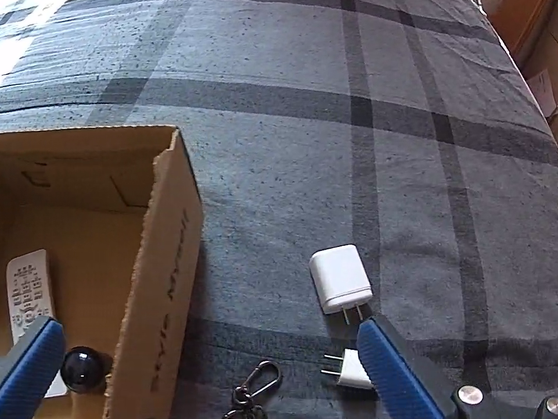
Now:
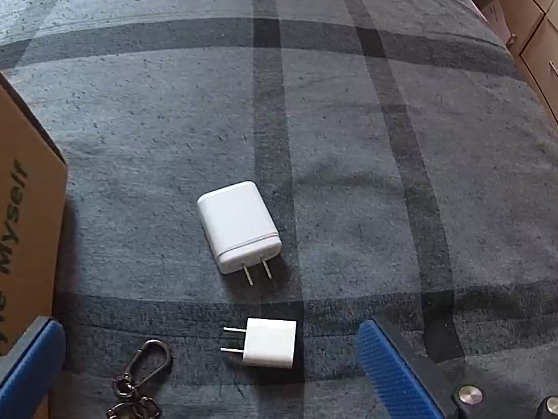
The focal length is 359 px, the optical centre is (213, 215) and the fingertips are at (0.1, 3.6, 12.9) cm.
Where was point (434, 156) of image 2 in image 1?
[484, 234]
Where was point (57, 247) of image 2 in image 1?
[193, 279]
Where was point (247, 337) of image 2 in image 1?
[343, 363]
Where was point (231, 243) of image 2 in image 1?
[337, 292]
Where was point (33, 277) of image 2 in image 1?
[182, 303]
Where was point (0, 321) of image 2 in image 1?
[164, 338]
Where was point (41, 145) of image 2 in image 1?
[194, 195]
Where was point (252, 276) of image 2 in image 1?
[348, 317]
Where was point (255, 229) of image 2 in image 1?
[355, 283]
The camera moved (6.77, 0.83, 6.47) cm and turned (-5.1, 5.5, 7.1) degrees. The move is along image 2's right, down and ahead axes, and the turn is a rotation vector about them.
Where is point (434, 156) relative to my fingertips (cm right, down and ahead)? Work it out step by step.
Same point in image 1: (484, 234)
Lens distortion: too large to triangulate
Depth ~ 26.2 cm
Right of the camera ~ 18.9 cm
Down from the camera ~ -5.1 cm
From the fingertips = (right, down, depth) - fingertips = (18.9, -5.1, 26.2) - (0.1, 3.6, 12.9) = (18.8, -8.7, 13.3) cm
Would closing now pinch that exact spot? no
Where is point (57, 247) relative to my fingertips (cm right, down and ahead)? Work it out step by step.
Same point in image 1: (193, 279)
Lens distortion: too large to triangulate
Depth ~ 22.8 cm
Right of the camera ~ -10.7 cm
Down from the camera ~ 2.2 cm
From the fingertips = (right, down, depth) - fingertips = (-10.7, 2.2, 22.8) - (0.1, 3.6, 12.9) = (-10.8, -1.4, 9.9) cm
Would closing now pinch that exact spot? no
